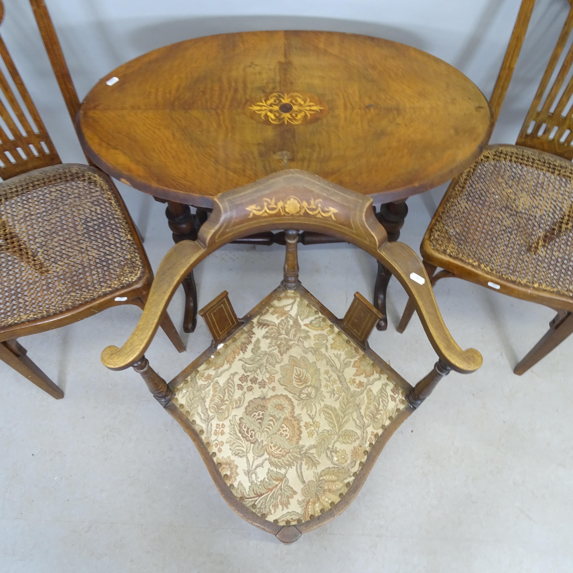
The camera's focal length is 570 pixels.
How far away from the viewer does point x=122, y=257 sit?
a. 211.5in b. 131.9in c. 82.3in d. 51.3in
d
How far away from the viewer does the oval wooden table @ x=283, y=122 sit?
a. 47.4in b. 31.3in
a
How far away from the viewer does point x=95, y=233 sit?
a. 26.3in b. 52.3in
b
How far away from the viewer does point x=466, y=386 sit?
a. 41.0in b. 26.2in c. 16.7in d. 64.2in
d
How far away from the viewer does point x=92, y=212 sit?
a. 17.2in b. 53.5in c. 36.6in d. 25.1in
b
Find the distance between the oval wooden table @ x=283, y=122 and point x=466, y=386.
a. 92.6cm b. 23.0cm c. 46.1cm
a
